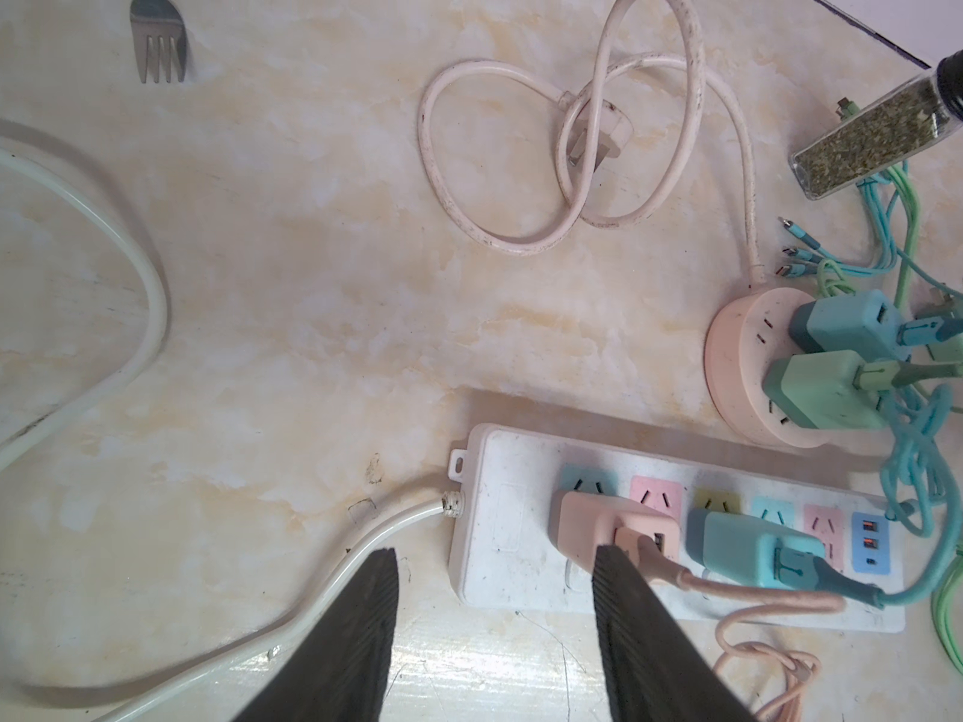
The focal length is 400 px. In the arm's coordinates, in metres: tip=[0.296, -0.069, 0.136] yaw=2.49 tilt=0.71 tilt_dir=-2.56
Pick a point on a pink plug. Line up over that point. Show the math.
Pink plug: pixel (596, 525)
Where the gripper would land: (425, 498)
Gap right in the picture ≈ 0.061 m
Gap up in the picture ≈ -0.005 m
Picture right, in the arm's axes = (cos(yaw), sin(yaw)) = (cos(2.49), sin(2.49)) = (-0.795, 0.606)
Picture up, in the arm's axes = (-sin(yaw), cos(yaw)) = (-0.606, -0.795)
Move = gap right × picture right + gap up × picture up = 0.061 × (-0.795, 0.606) + (-0.005) × (-0.606, -0.795) = (-0.045, 0.041) m
New position = tip + move = (0.296, -0.069) + (-0.045, 0.041) = (0.251, -0.028) m
Distance to move = √((-0.045)² + 0.041²) = 0.061 m
Lined up already (within 0.02 m)? 0.061 ≥ 0.02, so no
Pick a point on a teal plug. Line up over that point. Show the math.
Teal plug: pixel (746, 549)
Where the gripper would land: (425, 498)
Gap right in the picture ≈ 0.143 m
Gap up in the picture ≈ -0.021 m
Picture right, in the arm's axes = (cos(yaw), sin(yaw)) = (cos(2.49), sin(2.49)) = (-0.795, 0.606)
Picture up, in the arm's axes = (-sin(yaw), cos(yaw)) = (-0.606, -0.795)
Move = gap right × picture right + gap up × picture up = 0.143 × (-0.795, 0.606) + (-0.021) × (-0.606, -0.795) = (-0.101, 0.103) m
New position = tip + move = (0.296, -0.069) + (-0.101, 0.103) = (0.195, 0.034) m
Distance to move = √((-0.101)² + 0.103²) = 0.144 m
Lined up already (within 0.02 m)? 0.144 ≥ 0.02, so no
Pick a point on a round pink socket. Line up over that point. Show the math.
Round pink socket: pixel (746, 375)
Where the gripper would land: (425, 498)
Gap right in the picture ≈ 0.197 m
Gap up in the picture ≈ 0.062 m
Picture right, in the arm's axes = (cos(yaw), sin(yaw)) = (cos(2.49), sin(2.49)) = (-0.795, 0.606)
Picture up, in the arm's axes = (-sin(yaw), cos(yaw)) = (-0.606, -0.795)
Move = gap right × picture right + gap up × picture up = 0.197 × (-0.795, 0.606) + 0.062 × (-0.606, -0.795) = (-0.194, 0.070) m
New position = tip + move = (0.296, -0.069) + (-0.194, 0.070) = (0.102, 0.001) m
Distance to move = √((-0.194)² + 0.070²) = 0.206 m
Lined up already (within 0.02 m)? 0.206 ≥ 0.02, so no
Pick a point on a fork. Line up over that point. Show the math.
Fork: pixel (158, 38)
Where the gripper would land: (425, 498)
Gap right in the picture ≈ -0.142 m
Gap up in the picture ≈ 0.216 m
Picture right, in the arm's axes = (cos(yaw), sin(yaw)) = (cos(2.49), sin(2.49)) = (-0.795, 0.606)
Picture up, in the arm's axes = (-sin(yaw), cos(yaw)) = (-0.606, -0.795)
Move = gap right × picture right + gap up × picture up = -0.142 × (-0.795, 0.606) + 0.216 × (-0.606, -0.795) = (-0.018, -0.258) m
New position = tip + move = (0.296, -0.069) + (-0.018, -0.258) = (0.278, -0.327) m
Distance to move = √((-0.018)² + (-0.258)²) = 0.259 m
Lined up already (within 0.02 m)? 0.259 ≥ 0.02, so no
